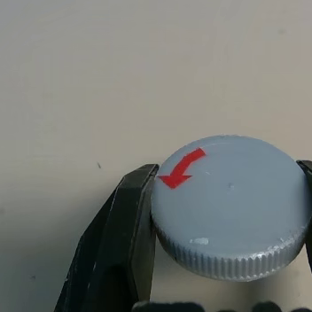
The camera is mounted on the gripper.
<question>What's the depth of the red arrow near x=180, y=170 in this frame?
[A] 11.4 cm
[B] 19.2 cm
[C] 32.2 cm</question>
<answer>A</answer>
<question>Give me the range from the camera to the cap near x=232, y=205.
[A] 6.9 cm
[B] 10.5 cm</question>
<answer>B</answer>
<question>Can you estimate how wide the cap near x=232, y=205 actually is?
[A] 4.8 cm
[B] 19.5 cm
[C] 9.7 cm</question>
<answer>A</answer>
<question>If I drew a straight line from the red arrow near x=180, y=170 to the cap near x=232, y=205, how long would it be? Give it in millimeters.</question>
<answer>21 mm.</answer>
